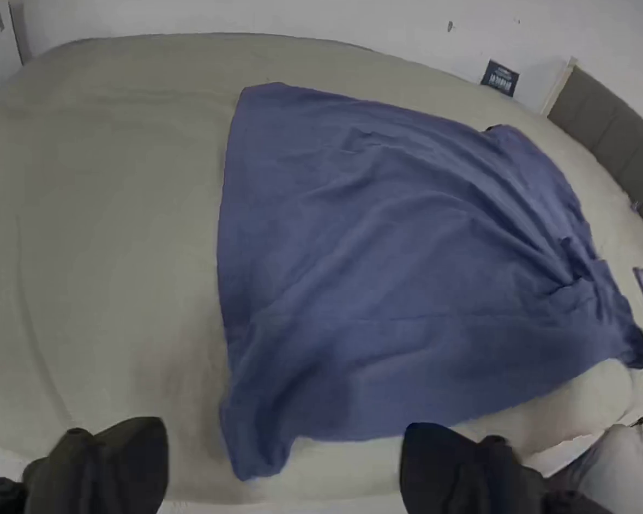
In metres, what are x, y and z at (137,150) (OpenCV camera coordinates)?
(-0.226, -0.141, 0.330)

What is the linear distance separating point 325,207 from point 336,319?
0.404 feet

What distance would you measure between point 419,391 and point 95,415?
0.252 metres

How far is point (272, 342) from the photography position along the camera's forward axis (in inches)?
8.76

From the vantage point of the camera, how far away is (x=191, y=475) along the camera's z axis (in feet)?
0.533

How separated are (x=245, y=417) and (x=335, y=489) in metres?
0.087

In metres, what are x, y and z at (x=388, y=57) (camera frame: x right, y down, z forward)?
(0.246, -0.692, 0.929)

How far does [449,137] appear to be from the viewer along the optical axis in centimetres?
47.1

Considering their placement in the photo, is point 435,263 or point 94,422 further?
point 435,263

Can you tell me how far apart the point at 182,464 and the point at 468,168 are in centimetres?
50.5

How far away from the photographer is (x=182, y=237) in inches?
10.44

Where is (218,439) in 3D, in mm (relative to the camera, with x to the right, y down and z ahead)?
(-69, 126, 180)

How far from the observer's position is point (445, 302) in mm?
283

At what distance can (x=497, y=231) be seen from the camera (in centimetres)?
34.6

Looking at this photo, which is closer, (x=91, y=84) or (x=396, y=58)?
(x=91, y=84)

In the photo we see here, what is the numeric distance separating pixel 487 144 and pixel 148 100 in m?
0.585

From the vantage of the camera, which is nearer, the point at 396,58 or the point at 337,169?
the point at 337,169

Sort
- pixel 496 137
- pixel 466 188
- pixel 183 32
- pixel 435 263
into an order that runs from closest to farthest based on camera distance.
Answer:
pixel 435 263
pixel 466 188
pixel 496 137
pixel 183 32

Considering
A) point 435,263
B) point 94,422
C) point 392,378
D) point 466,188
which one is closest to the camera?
point 94,422

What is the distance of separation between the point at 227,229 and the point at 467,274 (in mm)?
246

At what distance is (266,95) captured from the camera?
43.2cm

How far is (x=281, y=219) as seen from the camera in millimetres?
298

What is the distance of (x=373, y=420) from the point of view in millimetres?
210
